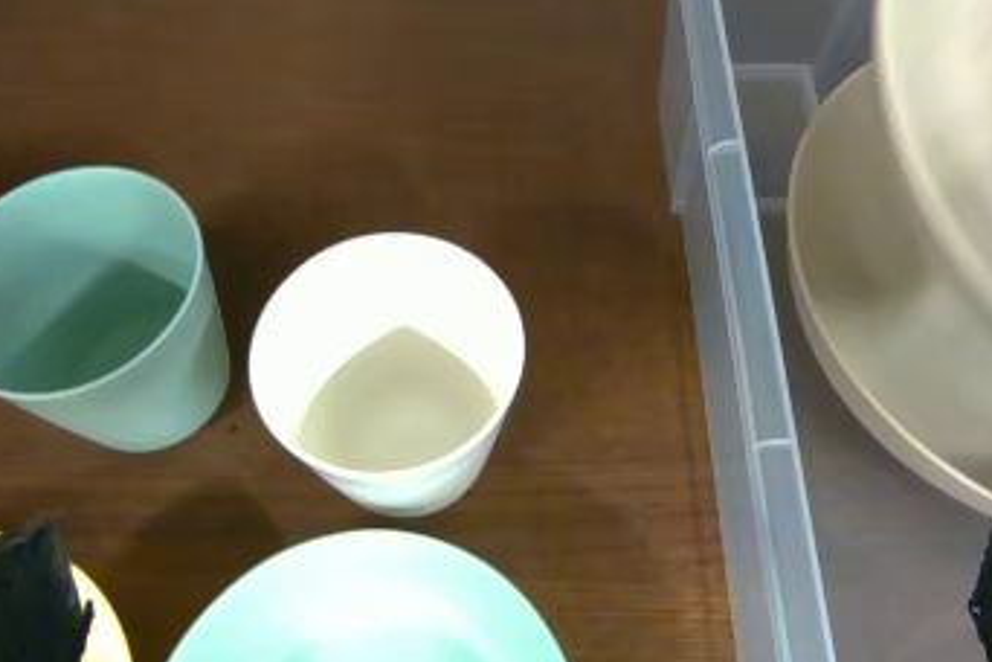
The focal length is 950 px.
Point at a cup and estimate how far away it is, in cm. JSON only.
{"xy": [76, 315], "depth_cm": 33.6}
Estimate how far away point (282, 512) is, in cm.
32.8
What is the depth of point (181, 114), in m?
0.416
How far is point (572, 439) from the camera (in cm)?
34.7
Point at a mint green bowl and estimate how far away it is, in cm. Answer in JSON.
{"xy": [372, 651], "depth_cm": 30.2}
